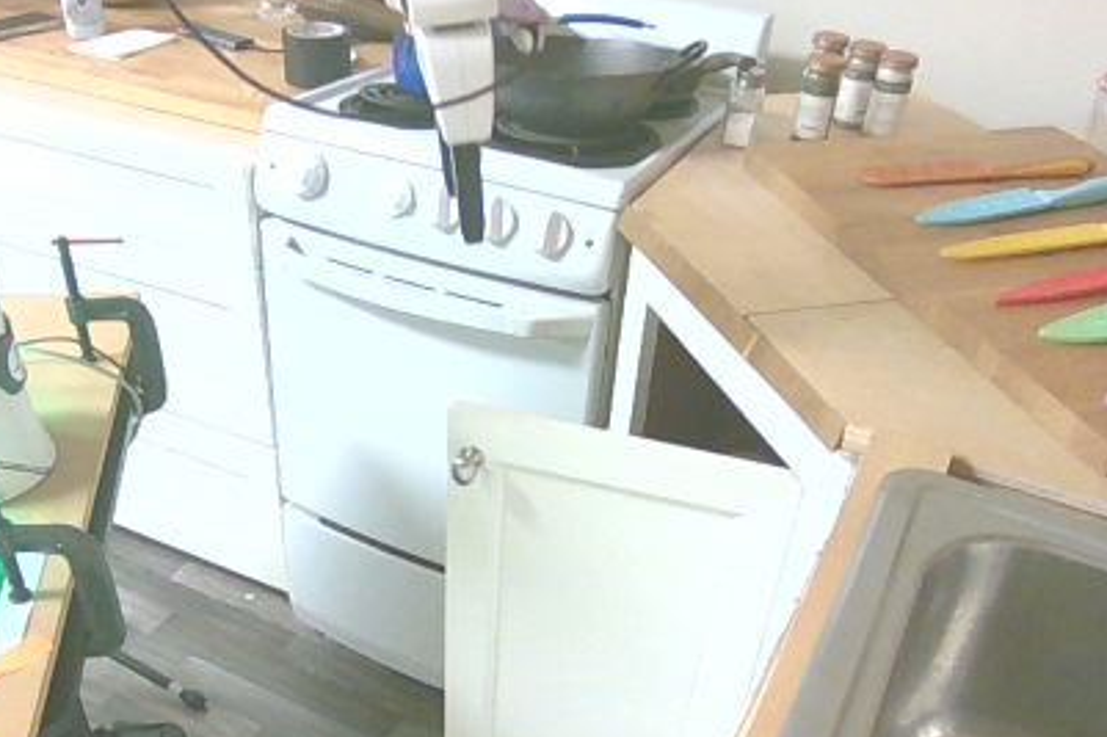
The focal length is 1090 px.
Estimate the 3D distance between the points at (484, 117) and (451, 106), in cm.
2.5
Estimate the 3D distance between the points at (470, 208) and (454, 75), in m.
0.127
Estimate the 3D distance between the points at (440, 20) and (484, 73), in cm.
4.6
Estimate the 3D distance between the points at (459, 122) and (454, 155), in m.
0.056
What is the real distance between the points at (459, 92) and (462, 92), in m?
0.002
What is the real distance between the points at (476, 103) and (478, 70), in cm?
2.2
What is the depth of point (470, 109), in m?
0.779
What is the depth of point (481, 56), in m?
0.763
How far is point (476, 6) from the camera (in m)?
0.750
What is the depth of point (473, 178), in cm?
85.5
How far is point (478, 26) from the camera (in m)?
0.762
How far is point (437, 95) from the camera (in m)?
0.771
